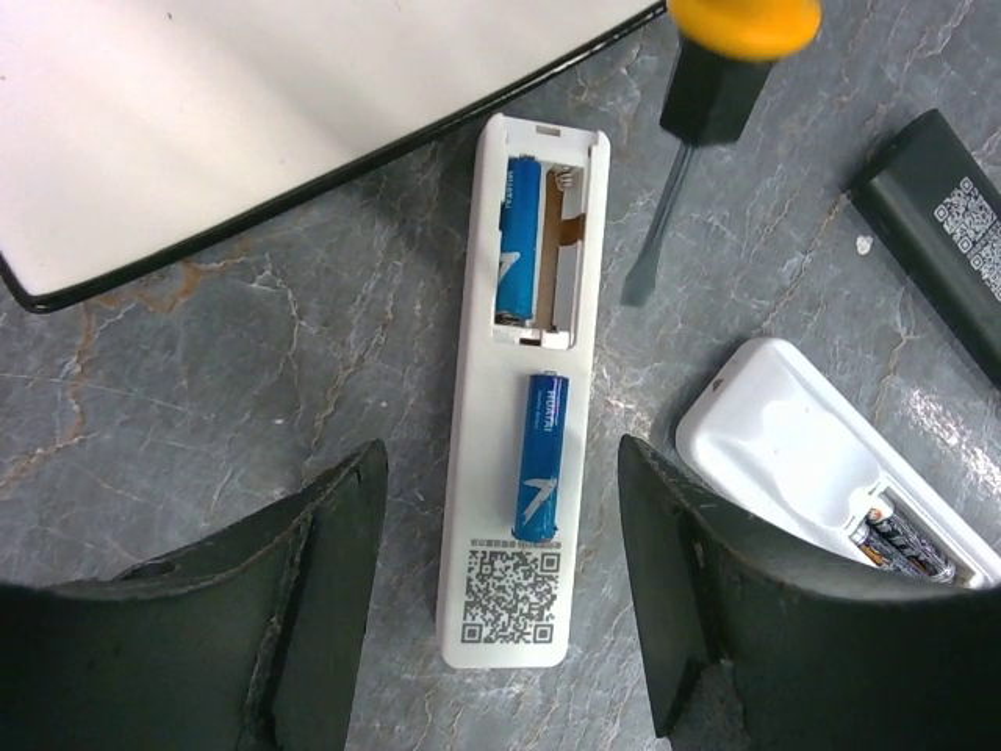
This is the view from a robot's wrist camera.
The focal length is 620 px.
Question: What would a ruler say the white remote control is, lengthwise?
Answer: Judging from the image, the white remote control is about 14.8cm long.

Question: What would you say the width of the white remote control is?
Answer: Width-wise, the white remote control comes in at 3.6cm.

